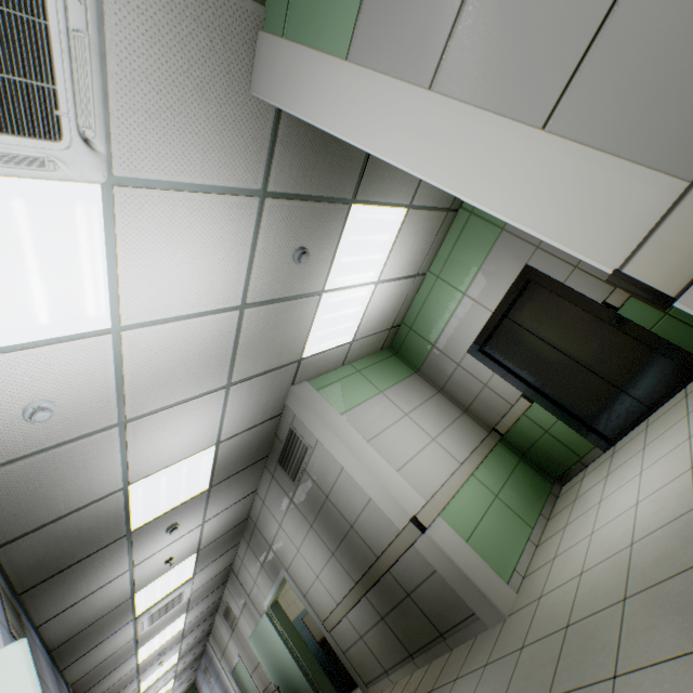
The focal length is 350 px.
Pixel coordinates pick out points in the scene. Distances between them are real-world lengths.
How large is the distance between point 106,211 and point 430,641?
5.19 metres

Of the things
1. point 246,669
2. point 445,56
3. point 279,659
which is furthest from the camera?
point 246,669

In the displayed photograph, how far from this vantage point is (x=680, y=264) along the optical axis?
39.8 inches

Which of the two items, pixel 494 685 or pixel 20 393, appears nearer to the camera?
pixel 20 393

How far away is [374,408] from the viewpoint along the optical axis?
4.86 meters

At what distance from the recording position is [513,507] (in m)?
4.29

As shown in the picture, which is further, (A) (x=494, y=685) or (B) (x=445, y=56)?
(A) (x=494, y=685)

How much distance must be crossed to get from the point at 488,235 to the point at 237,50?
3.78 meters

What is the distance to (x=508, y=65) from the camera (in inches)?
47.8

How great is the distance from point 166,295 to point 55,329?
67 centimetres

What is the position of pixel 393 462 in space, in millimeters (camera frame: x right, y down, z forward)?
(573, 1417, 4219)

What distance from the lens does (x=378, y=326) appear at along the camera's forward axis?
5.38 meters

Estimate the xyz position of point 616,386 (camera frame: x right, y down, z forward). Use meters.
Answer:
(3.31, 0.48, 4.24)

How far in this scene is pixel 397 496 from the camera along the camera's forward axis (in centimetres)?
383

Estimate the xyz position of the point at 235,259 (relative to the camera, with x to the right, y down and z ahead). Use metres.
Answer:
(-0.88, -0.69, 2.73)

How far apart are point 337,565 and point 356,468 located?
1899 millimetres

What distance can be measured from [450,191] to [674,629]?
2.23 metres

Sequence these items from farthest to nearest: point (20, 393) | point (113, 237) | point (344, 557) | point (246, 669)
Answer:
1. point (246, 669)
2. point (344, 557)
3. point (20, 393)
4. point (113, 237)

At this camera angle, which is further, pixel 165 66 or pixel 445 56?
pixel 165 66

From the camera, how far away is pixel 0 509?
8.64 feet

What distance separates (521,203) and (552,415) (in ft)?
14.1

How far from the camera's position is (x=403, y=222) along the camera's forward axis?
161 inches

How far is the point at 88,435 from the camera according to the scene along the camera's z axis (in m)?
2.80
